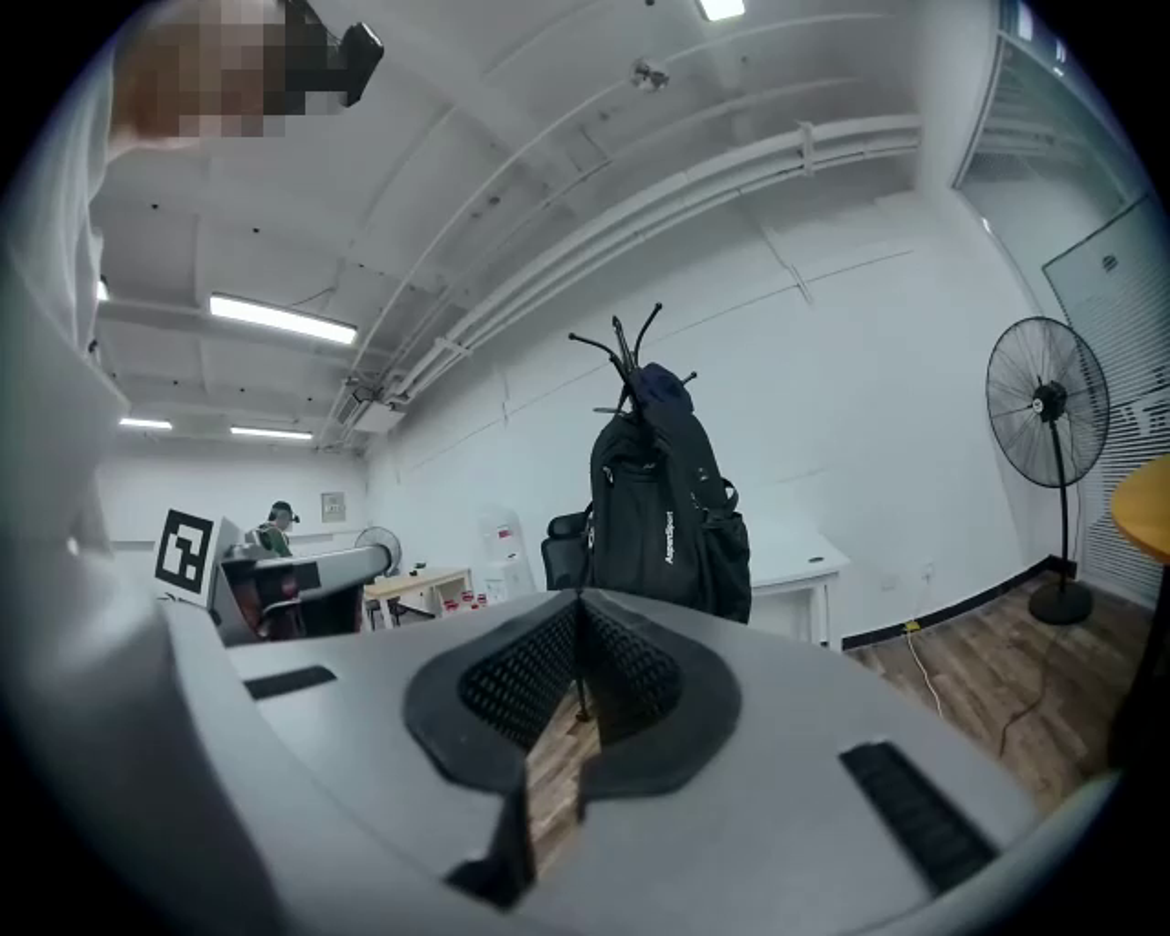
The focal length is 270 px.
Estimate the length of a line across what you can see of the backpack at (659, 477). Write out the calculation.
Real span ≈ 29.4 cm
Opposite edges: (590, 474), (727, 481)
Apparent span = √((727 - 590)² + (481 - 474)²) = 137 px
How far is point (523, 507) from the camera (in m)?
2.291
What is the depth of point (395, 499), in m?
3.764
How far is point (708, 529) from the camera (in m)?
0.463
